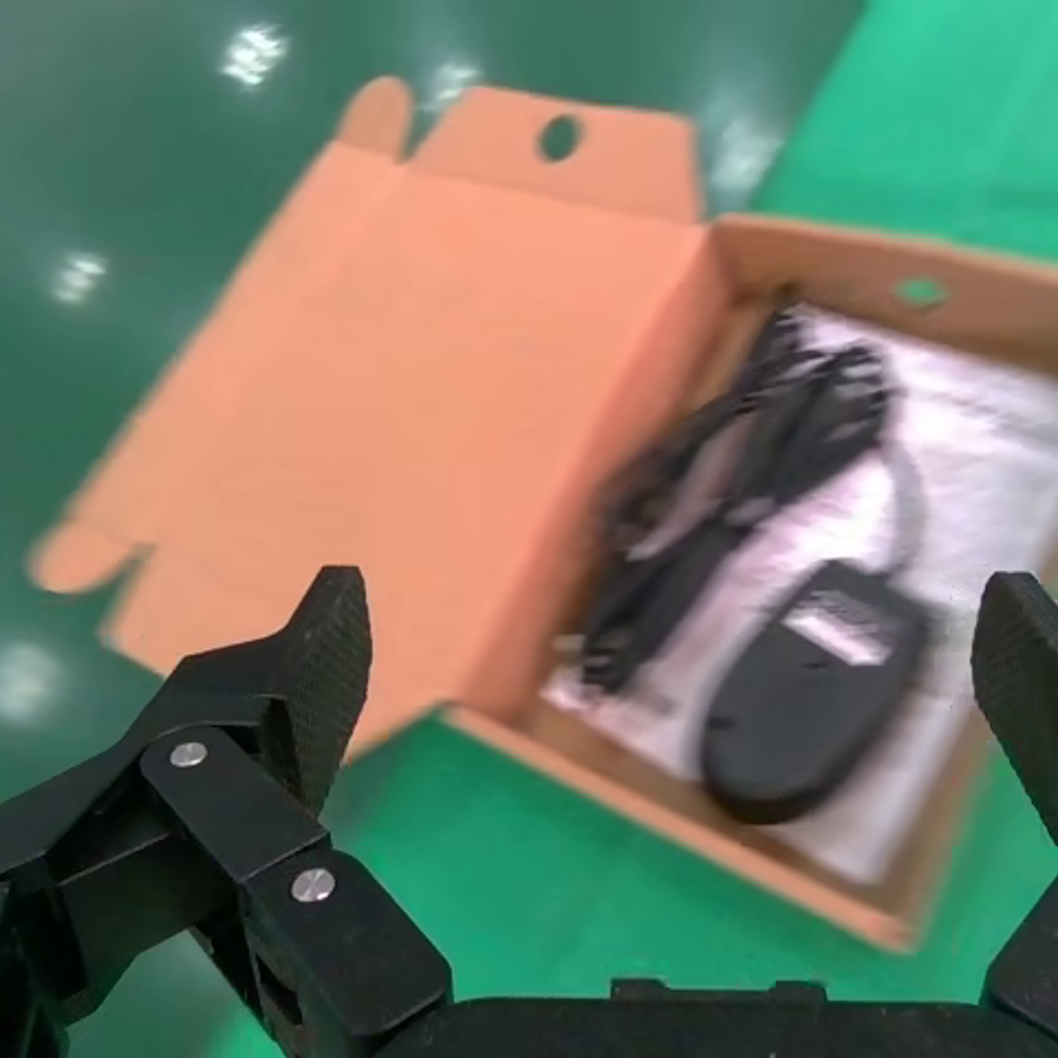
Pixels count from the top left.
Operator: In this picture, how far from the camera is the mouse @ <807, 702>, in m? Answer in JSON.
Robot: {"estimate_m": 0.346}
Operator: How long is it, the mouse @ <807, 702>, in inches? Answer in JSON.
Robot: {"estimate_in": 4.0}
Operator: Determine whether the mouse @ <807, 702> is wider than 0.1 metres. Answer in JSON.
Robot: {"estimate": false}
